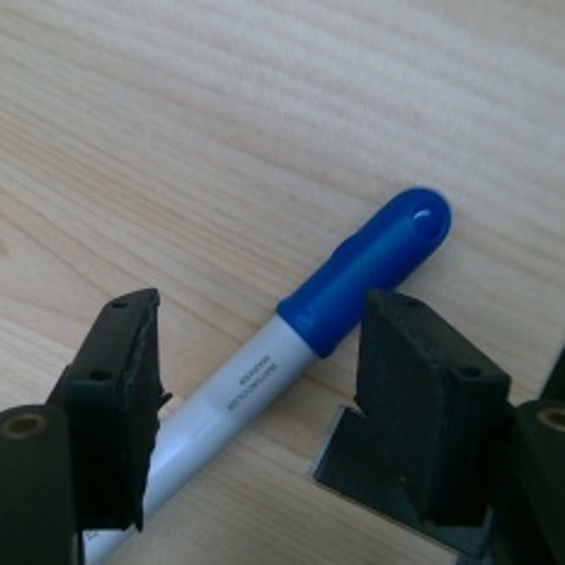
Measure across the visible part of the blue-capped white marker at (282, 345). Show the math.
True size ≈ 1.4 cm
Edge pixels: (265, 327), (304, 368)
Size in pixels = √((304 − 265)² + (368 − 327)²) = 57 px
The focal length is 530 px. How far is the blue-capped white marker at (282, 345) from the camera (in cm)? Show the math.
Depth = focal length × true size / size in pixels = 530 × 1.4 / 57 = 13.0 cm
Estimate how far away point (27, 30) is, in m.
0.147
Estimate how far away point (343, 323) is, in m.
0.129
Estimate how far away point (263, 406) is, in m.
0.131
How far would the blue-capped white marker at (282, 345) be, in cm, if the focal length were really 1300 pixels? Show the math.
Depth = focal length × true size / size in pixels = 1300 × 1.4 / 57 = 31.9 cm
